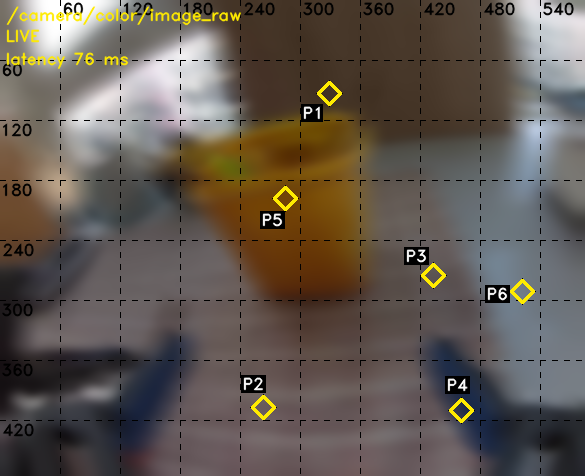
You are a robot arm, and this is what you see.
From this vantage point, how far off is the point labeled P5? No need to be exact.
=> 19 cm
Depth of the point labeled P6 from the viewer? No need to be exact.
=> 21 cm
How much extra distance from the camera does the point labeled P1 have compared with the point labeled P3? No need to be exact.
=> 21 cm
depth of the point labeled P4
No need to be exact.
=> 7 cm
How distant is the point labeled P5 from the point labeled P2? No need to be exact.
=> 16 cm
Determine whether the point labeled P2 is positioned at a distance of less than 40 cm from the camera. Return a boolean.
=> true
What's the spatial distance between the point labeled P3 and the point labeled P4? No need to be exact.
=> 20 cm
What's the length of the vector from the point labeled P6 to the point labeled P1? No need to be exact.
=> 43 cm
